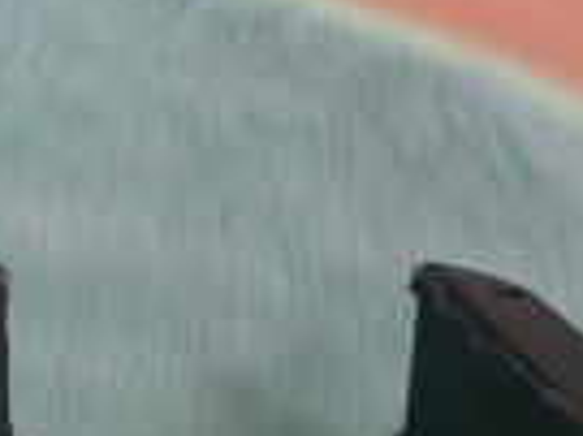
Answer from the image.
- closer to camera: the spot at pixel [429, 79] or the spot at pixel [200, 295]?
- The spot at pixel [200, 295], I think.
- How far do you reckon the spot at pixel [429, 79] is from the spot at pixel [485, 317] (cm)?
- Looks like 9.3 cm.
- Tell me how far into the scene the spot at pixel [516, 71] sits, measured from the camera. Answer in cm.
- I'd say 18.0 cm.
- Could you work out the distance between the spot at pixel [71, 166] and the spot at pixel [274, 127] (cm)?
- Best guess: 3.6 cm.
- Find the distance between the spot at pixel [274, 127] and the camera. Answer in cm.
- Roughly 16.9 cm.
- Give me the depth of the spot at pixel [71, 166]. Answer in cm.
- That's 16.1 cm.
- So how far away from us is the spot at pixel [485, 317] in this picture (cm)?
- Looks like 9.1 cm.
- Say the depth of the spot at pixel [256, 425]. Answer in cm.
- Approximately 13.4 cm.
